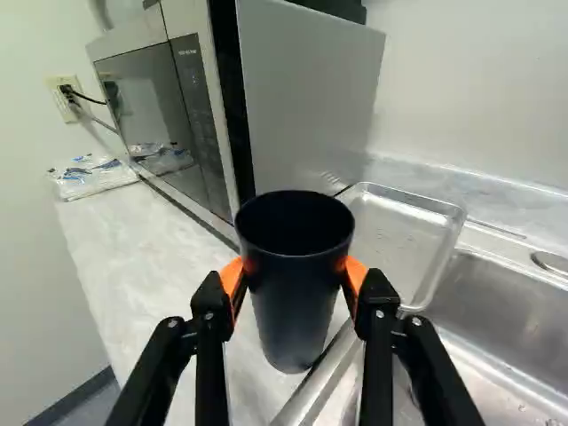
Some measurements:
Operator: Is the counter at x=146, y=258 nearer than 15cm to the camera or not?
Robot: No.
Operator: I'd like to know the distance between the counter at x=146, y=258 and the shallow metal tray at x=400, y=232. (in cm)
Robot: 46.9
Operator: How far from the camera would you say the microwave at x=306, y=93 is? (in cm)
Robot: 29.1
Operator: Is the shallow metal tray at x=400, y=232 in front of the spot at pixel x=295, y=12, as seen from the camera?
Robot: No.
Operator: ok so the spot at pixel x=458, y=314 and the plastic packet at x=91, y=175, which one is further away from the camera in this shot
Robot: plastic packet at x=91, y=175
